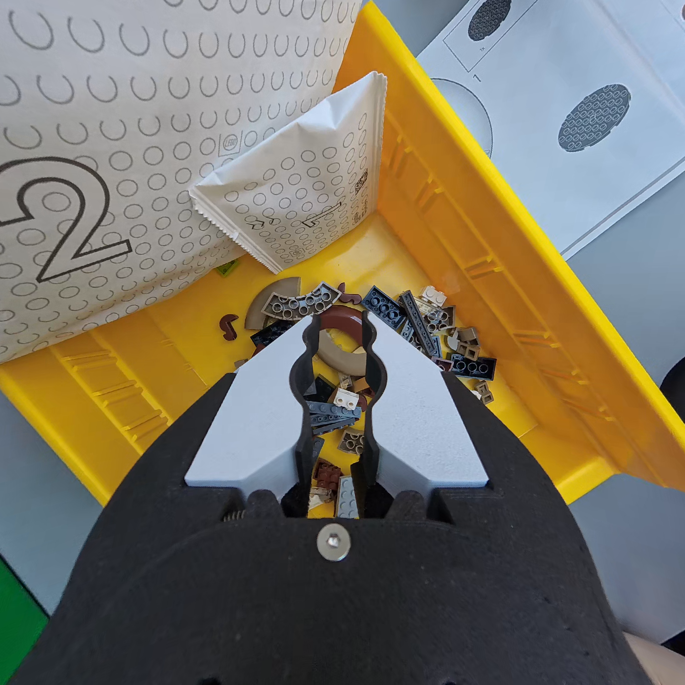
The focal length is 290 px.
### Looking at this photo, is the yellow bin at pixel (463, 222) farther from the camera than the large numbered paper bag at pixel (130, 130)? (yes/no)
Yes

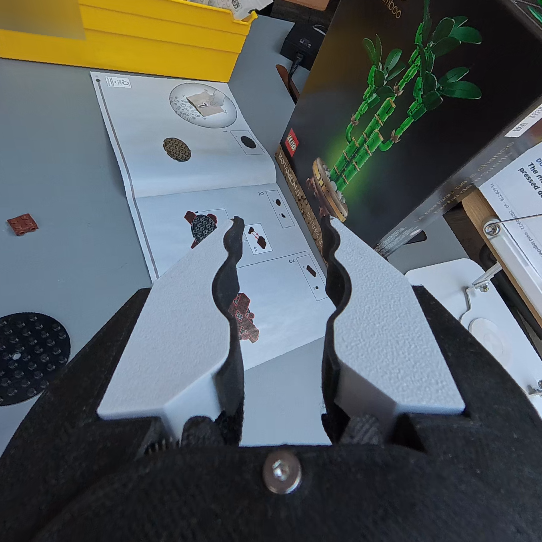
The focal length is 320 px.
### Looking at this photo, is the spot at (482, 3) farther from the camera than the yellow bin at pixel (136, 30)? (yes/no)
No

